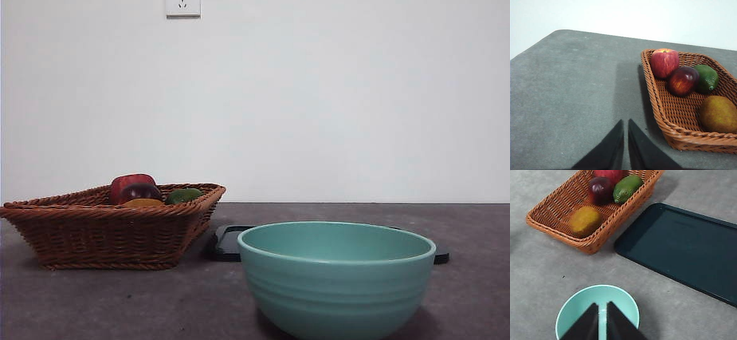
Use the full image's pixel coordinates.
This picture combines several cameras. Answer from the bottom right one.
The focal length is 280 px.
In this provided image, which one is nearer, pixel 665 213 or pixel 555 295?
pixel 555 295

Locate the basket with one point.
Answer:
(553,217)

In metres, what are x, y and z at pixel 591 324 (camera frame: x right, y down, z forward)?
(-0.011, 0.024, 0.100)

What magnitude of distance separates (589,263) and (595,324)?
0.45 meters

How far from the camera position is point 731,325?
423mm

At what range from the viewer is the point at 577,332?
0.308ft

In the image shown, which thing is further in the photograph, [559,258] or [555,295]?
[559,258]

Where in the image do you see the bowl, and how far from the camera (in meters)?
(574,313), 0.425 meters

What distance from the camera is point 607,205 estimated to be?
0.64 meters

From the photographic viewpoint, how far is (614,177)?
0.65 meters

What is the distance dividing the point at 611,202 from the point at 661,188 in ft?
0.42

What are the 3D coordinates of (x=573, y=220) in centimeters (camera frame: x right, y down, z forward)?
(-10.0, -7.0, 56.5)

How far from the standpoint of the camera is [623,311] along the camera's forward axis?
16.80 inches

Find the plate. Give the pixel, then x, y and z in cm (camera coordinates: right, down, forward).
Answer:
(700,251), at (13.6, -0.7, 51.9)

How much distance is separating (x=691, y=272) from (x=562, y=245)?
0.27m

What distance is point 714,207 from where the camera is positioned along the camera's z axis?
593 mm

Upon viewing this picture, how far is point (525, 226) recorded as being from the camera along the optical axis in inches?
26.08

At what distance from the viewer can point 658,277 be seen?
1.635 ft

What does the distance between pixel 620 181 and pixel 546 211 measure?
0.18 metres

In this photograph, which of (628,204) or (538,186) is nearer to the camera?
(628,204)
